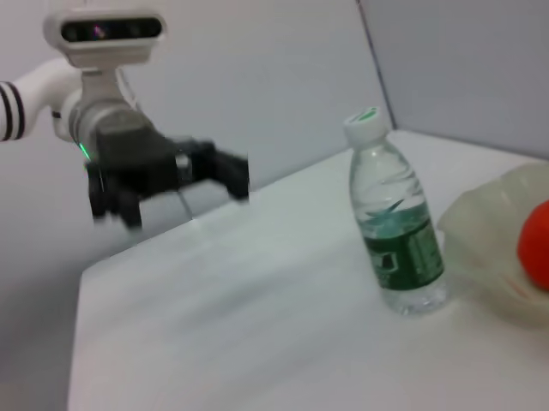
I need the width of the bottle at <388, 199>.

It measures about 5.7 centimeters.

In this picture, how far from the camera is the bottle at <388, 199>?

Looks like 40.9 centimeters.

